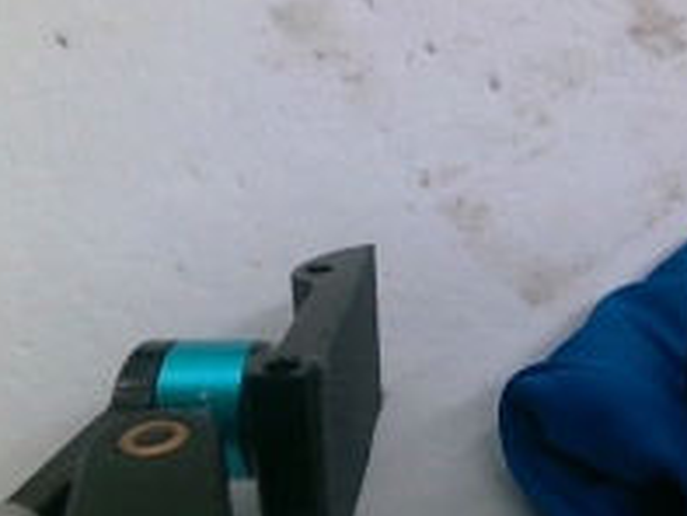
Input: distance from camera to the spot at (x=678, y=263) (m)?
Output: I'd say 0.125 m.
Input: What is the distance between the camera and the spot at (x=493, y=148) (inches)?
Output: Its depth is about 5.4 in.
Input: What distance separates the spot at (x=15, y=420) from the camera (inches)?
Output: Its depth is about 4.1 in.
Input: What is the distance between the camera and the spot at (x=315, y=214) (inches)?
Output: Approximately 4.9 in.
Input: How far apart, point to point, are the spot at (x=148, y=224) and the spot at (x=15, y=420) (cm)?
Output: About 3.4 cm.
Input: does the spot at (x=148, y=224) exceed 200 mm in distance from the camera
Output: No
